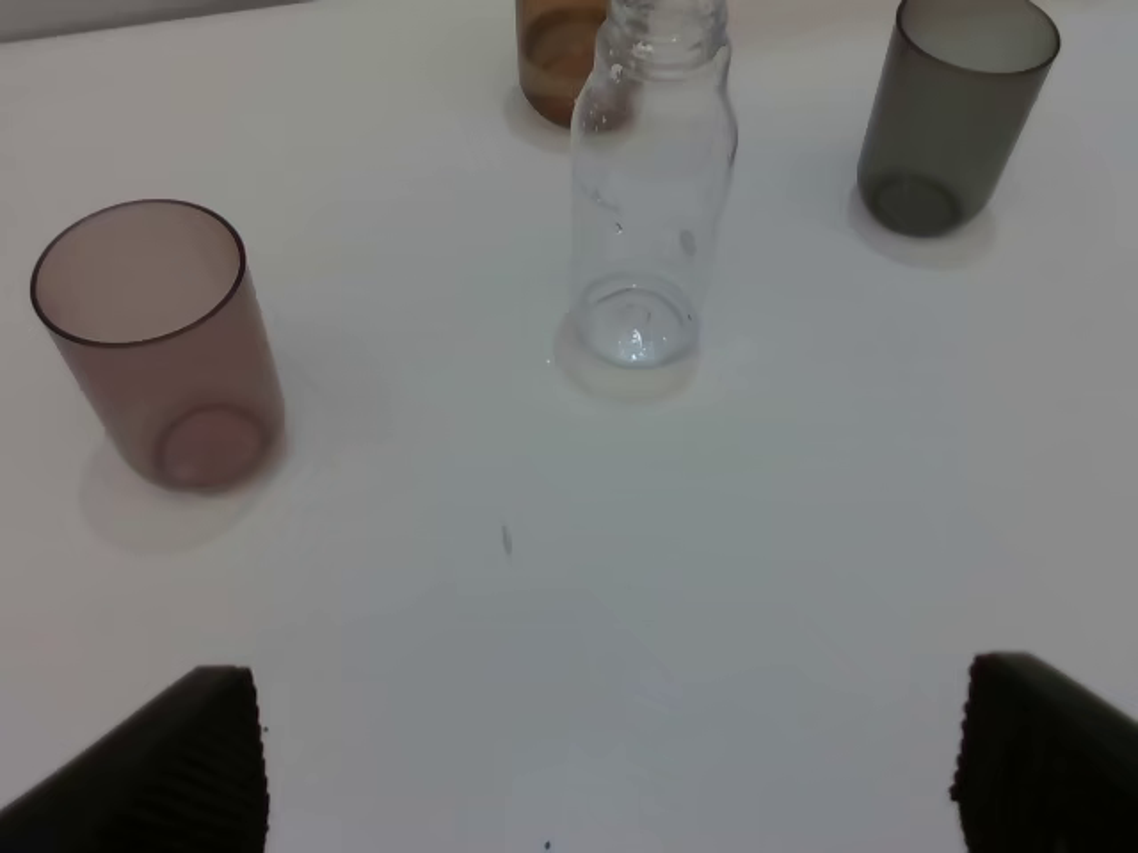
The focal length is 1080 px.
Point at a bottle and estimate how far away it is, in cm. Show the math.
Location: (649, 189)
Edges: (571, 192), (725, 202)
Span in pixels = √((725 - 571)² + (202 - 192)²) = 154 px
True span ≈ 5.9 cm
Depth = focal length × true span / span in pixels = 1080 × 5.9 / 154 = 41.4 cm
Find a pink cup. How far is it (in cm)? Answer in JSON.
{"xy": [160, 343], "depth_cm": 34.7}
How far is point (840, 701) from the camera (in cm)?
37.2
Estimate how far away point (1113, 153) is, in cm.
56.4
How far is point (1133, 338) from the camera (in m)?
0.482
